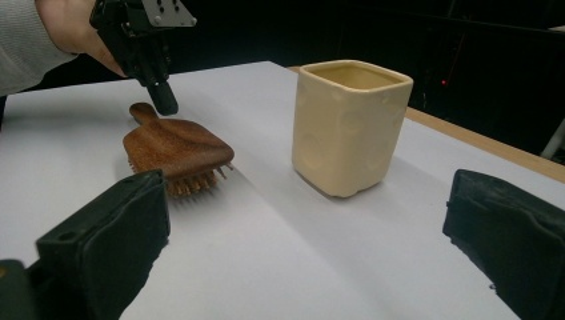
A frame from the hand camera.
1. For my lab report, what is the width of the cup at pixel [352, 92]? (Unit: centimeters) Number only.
9.8
